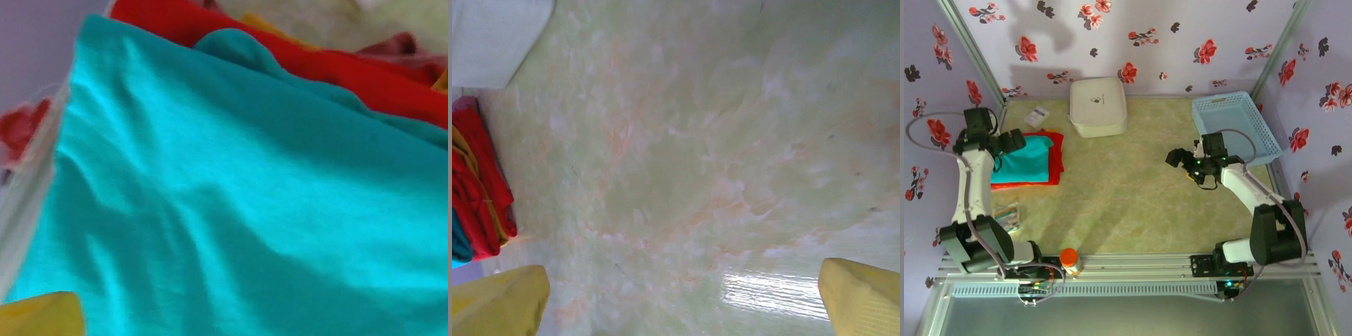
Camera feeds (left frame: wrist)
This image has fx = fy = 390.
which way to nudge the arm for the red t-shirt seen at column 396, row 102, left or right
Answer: Right.
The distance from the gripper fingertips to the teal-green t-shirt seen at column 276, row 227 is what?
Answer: 8.3 cm.
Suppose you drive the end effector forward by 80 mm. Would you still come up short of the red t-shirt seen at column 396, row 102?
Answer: Yes.
